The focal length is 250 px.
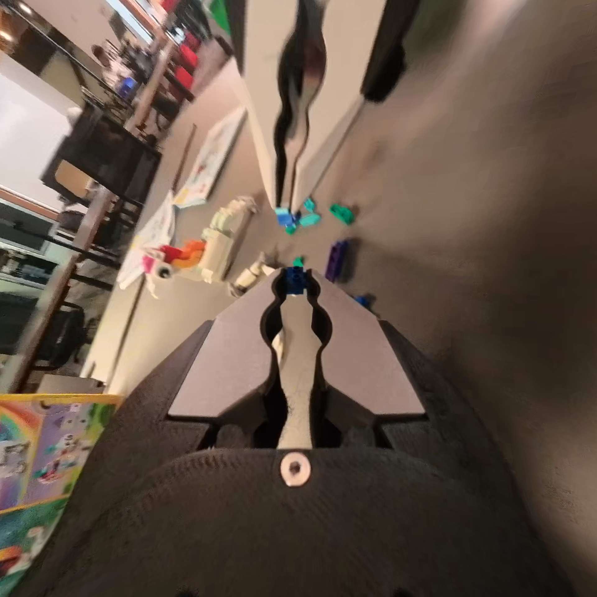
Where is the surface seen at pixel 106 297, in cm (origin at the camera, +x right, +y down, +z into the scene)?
(-277.9, -2.0, 362.6)

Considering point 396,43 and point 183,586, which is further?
point 396,43

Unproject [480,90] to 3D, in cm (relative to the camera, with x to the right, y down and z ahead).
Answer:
(11.9, -13.6, 16.4)

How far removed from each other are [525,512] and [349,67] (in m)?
0.20

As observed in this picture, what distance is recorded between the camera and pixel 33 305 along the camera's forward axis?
2322 mm

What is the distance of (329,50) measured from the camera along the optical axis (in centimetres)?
11.6

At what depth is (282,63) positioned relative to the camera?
123 mm

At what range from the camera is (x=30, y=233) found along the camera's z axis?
4.949ft

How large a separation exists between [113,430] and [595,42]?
27.1 cm

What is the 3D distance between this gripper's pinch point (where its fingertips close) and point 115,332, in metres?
0.45

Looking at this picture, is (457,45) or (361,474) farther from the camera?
(457,45)

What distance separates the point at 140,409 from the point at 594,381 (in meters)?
0.16

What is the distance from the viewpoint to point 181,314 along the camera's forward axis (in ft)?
1.04

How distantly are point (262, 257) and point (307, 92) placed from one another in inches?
8.30

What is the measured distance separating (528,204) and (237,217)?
0.23m

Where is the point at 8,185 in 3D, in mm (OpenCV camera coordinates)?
(-5476, -2134, 4730)

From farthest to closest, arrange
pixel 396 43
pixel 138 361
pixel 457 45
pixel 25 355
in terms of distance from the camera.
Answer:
pixel 25 355, pixel 138 361, pixel 457 45, pixel 396 43

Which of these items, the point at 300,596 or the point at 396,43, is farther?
the point at 396,43

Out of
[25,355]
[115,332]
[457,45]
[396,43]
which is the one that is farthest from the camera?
[25,355]

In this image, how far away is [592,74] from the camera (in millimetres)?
128

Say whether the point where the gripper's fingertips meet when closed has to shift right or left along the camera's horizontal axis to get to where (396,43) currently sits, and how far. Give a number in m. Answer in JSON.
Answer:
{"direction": "right", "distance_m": 0.044}

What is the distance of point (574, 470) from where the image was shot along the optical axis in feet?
0.30

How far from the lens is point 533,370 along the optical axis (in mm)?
107

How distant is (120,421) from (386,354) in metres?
0.08

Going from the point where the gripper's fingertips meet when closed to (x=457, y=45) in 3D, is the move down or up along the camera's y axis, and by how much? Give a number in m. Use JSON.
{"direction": "up", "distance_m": 0.173}

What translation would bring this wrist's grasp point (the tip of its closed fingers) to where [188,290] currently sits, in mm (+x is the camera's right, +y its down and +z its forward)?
(-143, 4, 175)

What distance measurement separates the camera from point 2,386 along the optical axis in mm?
1747
